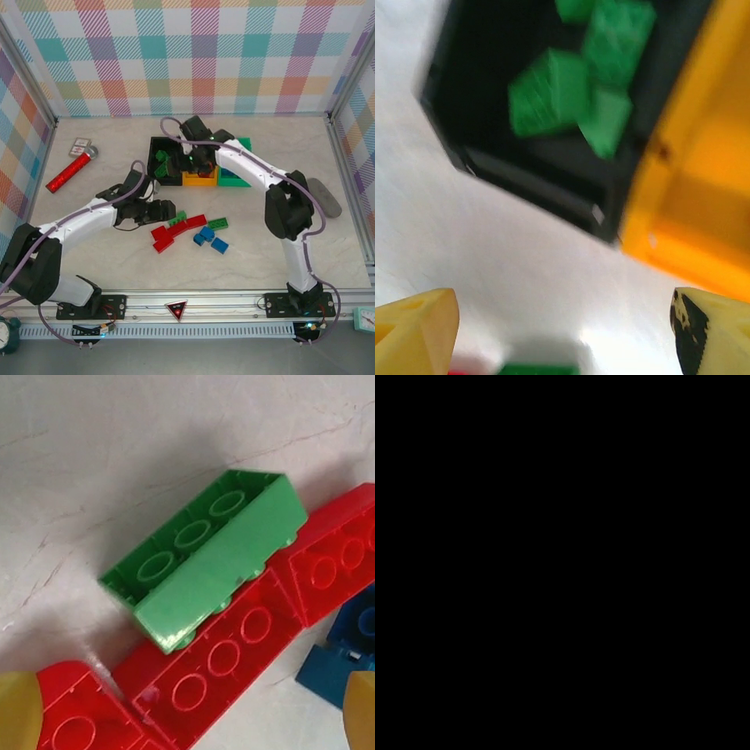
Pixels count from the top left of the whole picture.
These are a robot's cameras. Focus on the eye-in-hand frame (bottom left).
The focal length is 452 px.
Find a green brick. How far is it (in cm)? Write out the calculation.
Position in the image: (208, 545)
Opposite edges: (135, 618), (289, 480)
Size in pixels = sqrt((289 - 135)^2 + (618 - 480)^2) = 207 px
Physical size ≈ 6.3 cm
Distance from the camera = focal length * physical size / size in pixels = 452 * 6.3 / 207 = 13.8 cm
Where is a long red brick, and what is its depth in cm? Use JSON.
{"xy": [225, 656], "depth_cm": 15.4}
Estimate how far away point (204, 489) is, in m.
0.16
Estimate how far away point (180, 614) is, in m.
0.13
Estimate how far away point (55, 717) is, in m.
0.13
